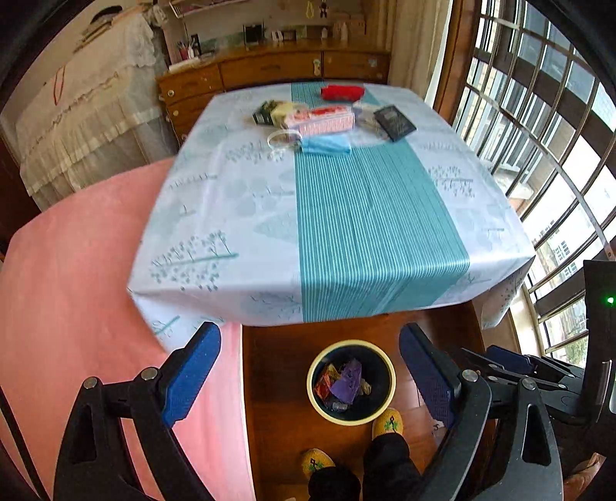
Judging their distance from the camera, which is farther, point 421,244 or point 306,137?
point 306,137

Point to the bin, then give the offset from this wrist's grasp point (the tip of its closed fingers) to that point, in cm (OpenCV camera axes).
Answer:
(350, 380), offset (14.1, 35.3, 55.9)

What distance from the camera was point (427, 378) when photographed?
7.8 cm

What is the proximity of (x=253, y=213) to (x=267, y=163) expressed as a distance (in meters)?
0.113

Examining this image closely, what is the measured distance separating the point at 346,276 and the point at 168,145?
142.0cm

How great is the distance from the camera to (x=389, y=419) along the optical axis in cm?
65.2

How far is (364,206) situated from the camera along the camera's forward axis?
0.316 metres

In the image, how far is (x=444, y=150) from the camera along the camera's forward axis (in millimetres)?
401

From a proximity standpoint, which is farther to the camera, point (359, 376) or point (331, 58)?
point (331, 58)

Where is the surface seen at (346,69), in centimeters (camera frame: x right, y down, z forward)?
(19.5, -94.1, 88.1)

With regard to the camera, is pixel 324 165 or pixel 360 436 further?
pixel 360 436

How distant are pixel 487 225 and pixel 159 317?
0.532 m

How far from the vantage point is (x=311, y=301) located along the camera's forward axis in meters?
0.303

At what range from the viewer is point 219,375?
39.1 cm

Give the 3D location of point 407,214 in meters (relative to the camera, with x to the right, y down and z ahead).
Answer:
(0.142, -0.065, 0.310)

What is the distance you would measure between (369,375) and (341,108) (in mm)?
768

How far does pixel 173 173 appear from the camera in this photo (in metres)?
0.377

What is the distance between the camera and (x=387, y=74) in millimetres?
887
